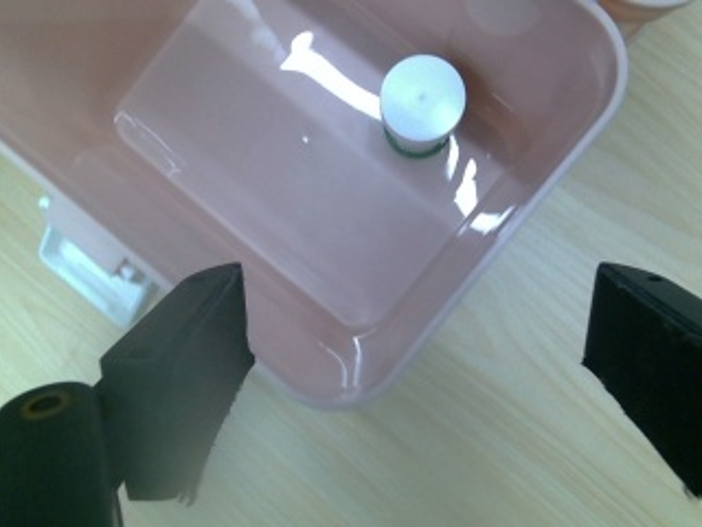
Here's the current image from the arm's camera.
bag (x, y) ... Can't see any bag.
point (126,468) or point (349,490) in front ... Point (126,468).
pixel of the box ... (273,236)
